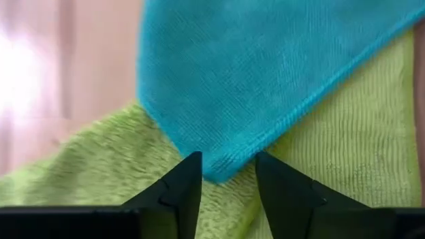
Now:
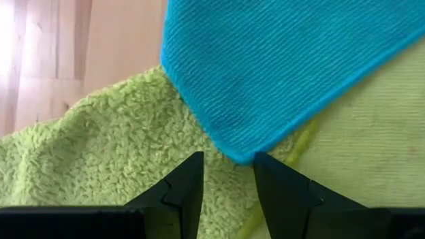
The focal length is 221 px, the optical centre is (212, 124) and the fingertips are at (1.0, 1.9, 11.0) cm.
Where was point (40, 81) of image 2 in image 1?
[31, 120]
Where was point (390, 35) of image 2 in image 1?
[346, 51]
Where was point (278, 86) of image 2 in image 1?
[247, 107]
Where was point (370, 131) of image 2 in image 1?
[338, 143]
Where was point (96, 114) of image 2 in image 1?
[83, 150]
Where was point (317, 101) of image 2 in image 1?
[285, 118]
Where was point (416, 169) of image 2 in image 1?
[386, 176]
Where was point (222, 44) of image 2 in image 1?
[191, 75]
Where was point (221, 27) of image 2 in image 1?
[189, 59]
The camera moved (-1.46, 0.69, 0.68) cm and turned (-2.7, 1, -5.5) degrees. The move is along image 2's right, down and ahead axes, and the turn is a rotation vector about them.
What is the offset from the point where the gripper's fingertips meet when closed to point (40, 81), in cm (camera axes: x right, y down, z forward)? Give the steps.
In image 1: (31, 120)
Lens distortion: small
Corrected for the turn = (31, 120) rotated by (2.7, -1, 5.5) degrees = (25, 92)
Parallax in x = 25 - 40 = -15 px
Pixels from centre = 25 - 212 = -187 px
Depth = (focal length × move right - pixels from centre × move ahead) / parallax = (221 × (-1.46) - (-187) × 0.68) / (-15) = (-322.66 - (-127.16)) / (-15) = -195.5 / (-15) = 13.0 cm
Right of the camera = (x - centre x) × depth / focal length = (40 - 212) × 13.0 / 221 = -10.1 cm
Down from the camera = (y - centre y) × depth / focal length = (81 - 124) × 13.0 / 221 = -2.5 cm
From the fingertips = (right, down, depth) - fingertips = (-10.1, -2.5, 13.0) - (1.0, 1.9, 11.0) = (-11.1, -4.4, 2.0) cm
If I closed now, would that point be between the fingertips? no
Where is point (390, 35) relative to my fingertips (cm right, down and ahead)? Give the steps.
In image 1: (346, 51)
Lens distortion: small
Corrected for the turn = (346, 51) rotated by (2.7, -1, 5.5) degrees = (350, 53)
Parallax in x = 350 - 390 = -40 px
Pixels from centre = 350 - 212 = 138 px
Depth = (focal length × move right - pixels from centre × move ahead) / parallax = (221 × (-1.46) - 138 × 0.68) / (-40) = (-322.66 - 93.84) / (-40) = -416.5 / (-40) = 10.4 cm
Right of the camera = (x - centre x) × depth / focal length = (390 - 212) × 10.4 / 221 = 8.4 cm
Down from the camera = (y - centre y) × depth / focal length = (35 - 124) × 10.4 / 221 = -4.2 cm
From the fingertips = (right, down, depth) - fingertips = (8.4, -4.2, 10.4) - (1.0, 1.9, 11.0) = (7.4, -6.1, -0.6) cm
If I closed now, would that point be between the fingertips? no
